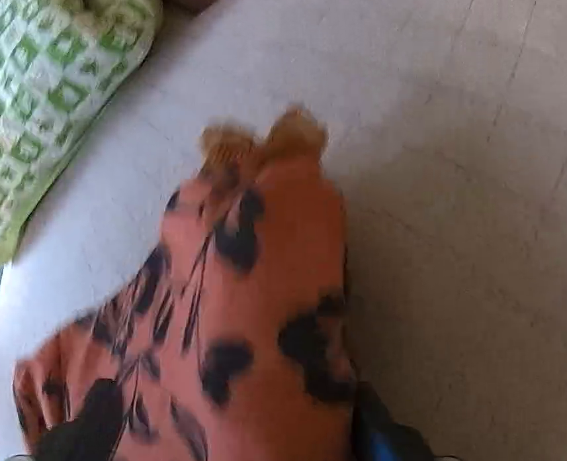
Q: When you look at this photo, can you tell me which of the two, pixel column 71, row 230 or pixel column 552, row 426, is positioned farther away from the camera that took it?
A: pixel column 71, row 230
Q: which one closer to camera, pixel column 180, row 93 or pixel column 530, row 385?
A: pixel column 530, row 385
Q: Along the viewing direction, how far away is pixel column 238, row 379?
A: 10.2 centimetres
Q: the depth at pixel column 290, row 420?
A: 9.7 centimetres
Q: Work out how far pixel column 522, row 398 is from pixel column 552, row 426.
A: 1.5 centimetres
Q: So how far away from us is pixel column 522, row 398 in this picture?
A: 10.8 centimetres
